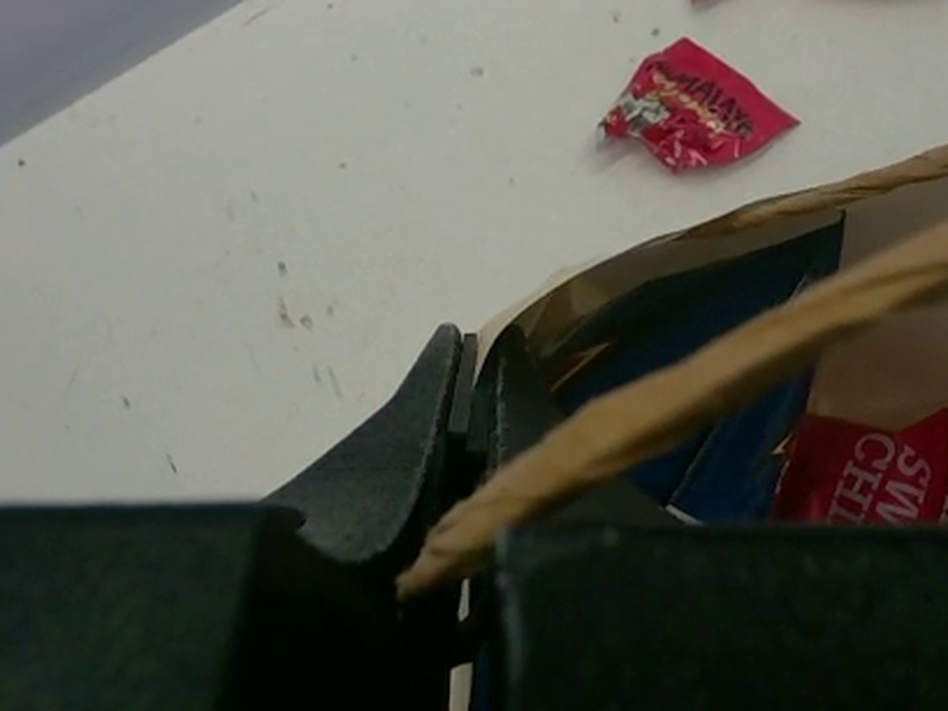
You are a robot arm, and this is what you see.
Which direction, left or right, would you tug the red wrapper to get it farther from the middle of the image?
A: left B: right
B
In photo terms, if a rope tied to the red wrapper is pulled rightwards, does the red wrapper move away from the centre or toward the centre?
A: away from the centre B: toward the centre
A
